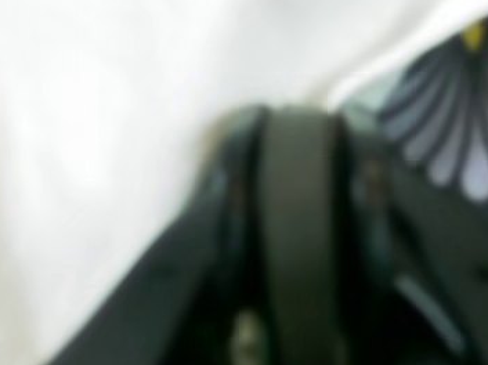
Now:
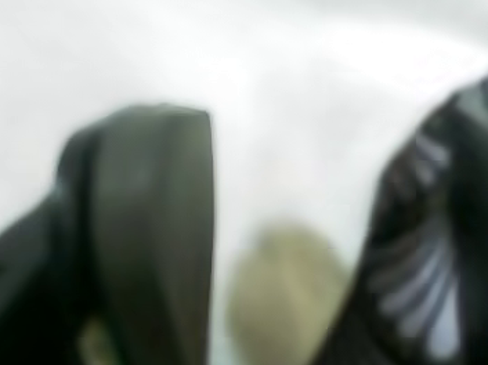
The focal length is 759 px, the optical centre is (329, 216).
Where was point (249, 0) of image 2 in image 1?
out of view
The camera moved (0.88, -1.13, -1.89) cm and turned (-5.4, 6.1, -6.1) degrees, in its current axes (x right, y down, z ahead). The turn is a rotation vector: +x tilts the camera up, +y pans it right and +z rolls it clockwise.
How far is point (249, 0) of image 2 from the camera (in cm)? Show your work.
Same point in image 1: out of view, so can't triangulate
Depth by eye ≈ 13.1 cm
